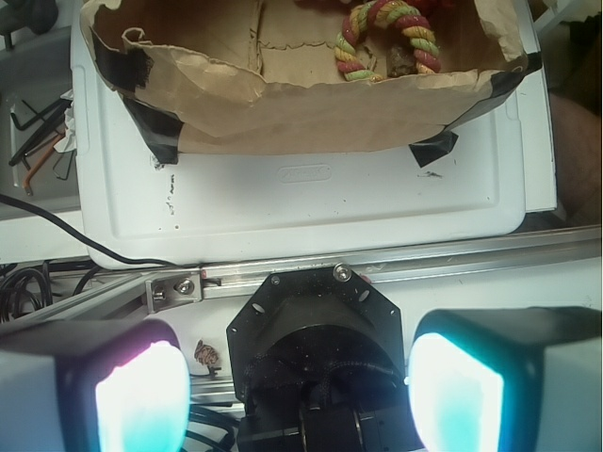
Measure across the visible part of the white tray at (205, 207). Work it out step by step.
Actual size ~ 44.7 cm
Edge pixels: (78, 134), (524, 209)
Size in pixels = sqrt((524 - 78)**2 + (209 - 134)**2) = 452 px
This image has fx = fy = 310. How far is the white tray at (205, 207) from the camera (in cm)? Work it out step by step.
Distance from the camera = focal length * actual size / size in pixels = 310 * 44.7 / 452 = 30.7 cm
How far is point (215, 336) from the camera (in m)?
0.32
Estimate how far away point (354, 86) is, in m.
0.15
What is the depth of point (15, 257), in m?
0.33
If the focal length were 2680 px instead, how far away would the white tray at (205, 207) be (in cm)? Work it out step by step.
Distance from the camera = focal length * actual size / size in pixels = 2680 * 44.7 / 452 = 265.0 cm
